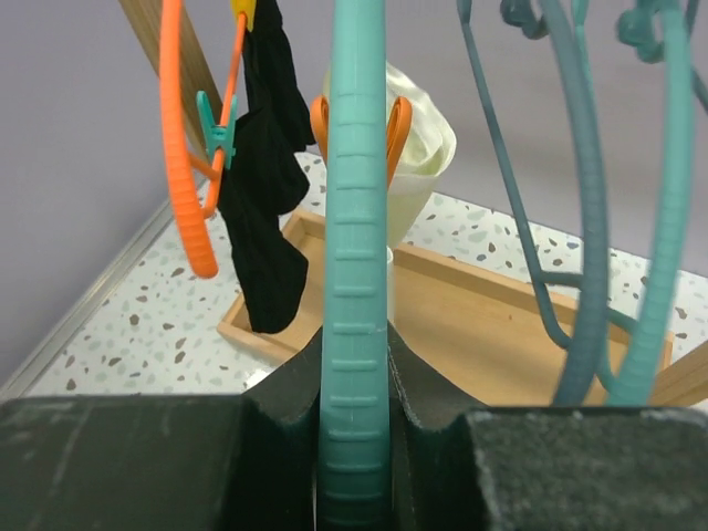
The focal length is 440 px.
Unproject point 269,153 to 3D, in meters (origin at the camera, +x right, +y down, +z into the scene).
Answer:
(-0.086, -0.110, 0.400)

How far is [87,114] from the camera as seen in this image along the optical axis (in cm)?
67.2

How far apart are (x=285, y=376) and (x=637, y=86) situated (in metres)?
0.551

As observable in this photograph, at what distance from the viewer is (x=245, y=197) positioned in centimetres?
35.2

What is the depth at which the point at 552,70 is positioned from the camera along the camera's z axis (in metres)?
0.506

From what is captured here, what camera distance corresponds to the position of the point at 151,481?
3.1 centimetres

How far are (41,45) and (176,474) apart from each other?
766 millimetres

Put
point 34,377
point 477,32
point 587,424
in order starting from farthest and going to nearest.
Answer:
1. point 34,377
2. point 477,32
3. point 587,424

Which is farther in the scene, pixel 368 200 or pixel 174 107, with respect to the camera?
pixel 174 107

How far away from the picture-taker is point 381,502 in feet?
0.231

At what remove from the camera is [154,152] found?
811 millimetres

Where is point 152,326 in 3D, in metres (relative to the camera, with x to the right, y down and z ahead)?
(-0.337, 0.087, 0.693)

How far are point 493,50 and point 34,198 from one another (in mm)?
681

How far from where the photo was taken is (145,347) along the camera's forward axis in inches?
26.52

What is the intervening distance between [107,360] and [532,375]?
63.3 centimetres

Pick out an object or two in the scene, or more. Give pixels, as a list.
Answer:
- brief [426, 145]

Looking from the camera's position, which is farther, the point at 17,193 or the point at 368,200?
the point at 17,193

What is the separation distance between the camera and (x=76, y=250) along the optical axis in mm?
739
